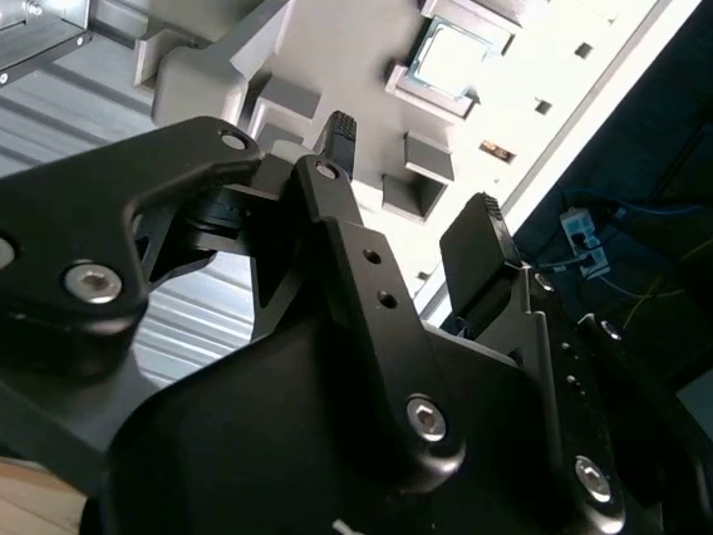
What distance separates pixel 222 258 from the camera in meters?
0.41

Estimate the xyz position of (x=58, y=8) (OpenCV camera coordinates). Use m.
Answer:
(-0.171, -0.149, 0.285)

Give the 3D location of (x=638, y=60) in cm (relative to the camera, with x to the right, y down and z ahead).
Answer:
(17.3, -12.6, 29.4)

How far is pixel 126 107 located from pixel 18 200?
30.6 cm

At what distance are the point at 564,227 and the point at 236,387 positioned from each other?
1.40 meters

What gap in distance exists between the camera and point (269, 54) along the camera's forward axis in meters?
0.28

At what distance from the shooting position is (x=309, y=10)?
286 millimetres

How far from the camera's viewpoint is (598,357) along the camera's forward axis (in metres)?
0.12

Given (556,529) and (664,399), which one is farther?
(664,399)

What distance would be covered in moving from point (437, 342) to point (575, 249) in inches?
55.51

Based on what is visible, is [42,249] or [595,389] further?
[595,389]

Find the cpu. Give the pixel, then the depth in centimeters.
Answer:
[452,60], 28.5 centimeters

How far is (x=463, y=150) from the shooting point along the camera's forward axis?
0.33m

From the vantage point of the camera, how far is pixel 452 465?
0.07m

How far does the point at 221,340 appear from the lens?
0.48m

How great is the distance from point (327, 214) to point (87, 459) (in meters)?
0.06

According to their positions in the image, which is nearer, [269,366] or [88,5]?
[269,366]

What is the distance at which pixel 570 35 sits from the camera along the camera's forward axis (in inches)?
11.42
